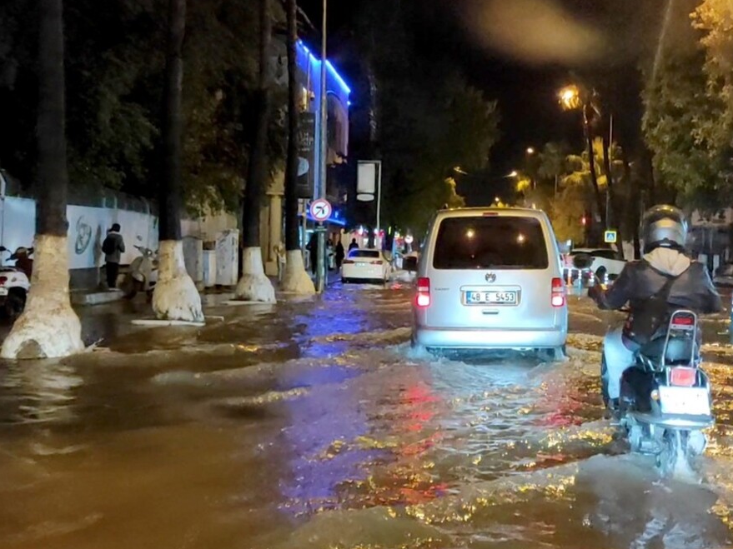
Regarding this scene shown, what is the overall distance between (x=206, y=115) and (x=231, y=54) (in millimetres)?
1590

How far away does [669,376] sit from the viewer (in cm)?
672

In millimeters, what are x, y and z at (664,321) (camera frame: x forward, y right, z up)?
(7065, 2057, -323)

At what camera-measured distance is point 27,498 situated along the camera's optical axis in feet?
21.1

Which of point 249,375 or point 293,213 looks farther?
point 293,213

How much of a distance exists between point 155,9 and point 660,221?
15302mm

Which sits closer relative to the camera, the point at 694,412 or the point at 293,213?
the point at 694,412

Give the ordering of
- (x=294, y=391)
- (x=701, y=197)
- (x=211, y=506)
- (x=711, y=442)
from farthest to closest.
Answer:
1. (x=701, y=197)
2. (x=294, y=391)
3. (x=711, y=442)
4. (x=211, y=506)

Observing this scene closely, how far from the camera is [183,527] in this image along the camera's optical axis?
579 centimetres

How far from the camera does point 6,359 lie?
1296 centimetres

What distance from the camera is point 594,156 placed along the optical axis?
62455 millimetres

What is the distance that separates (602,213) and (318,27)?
23.2 metres

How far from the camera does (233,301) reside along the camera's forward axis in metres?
24.2

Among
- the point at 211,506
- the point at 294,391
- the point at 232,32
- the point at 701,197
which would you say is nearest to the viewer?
the point at 211,506

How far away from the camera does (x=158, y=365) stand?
12761 mm

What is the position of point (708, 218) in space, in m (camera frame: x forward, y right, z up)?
(40.94, 13.70, 2.24)

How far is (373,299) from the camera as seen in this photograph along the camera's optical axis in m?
27.4

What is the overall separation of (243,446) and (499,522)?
2.76 meters

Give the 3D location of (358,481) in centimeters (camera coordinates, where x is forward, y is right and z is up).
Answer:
(679, -5, -136)

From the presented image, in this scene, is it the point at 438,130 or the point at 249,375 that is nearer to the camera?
the point at 249,375

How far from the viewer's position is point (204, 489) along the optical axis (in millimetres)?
6657

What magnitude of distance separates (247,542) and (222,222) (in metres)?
35.0

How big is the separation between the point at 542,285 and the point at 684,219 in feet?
15.0
